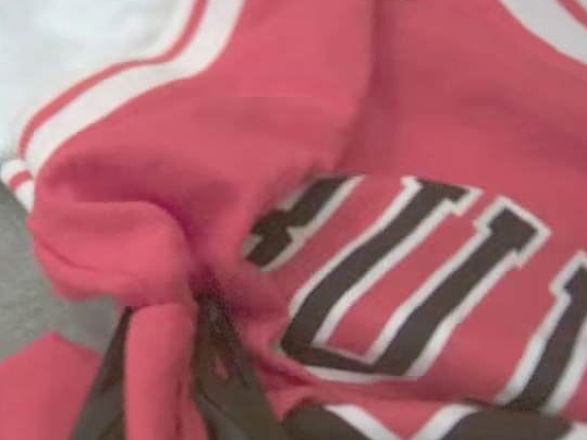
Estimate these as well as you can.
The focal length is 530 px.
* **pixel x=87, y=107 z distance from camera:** 0.109 m
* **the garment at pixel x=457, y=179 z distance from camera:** 0.122 m
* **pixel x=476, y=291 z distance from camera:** 0.103 m
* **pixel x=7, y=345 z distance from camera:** 0.099 m
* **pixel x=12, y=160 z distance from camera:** 0.111 m
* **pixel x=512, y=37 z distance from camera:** 0.144 m
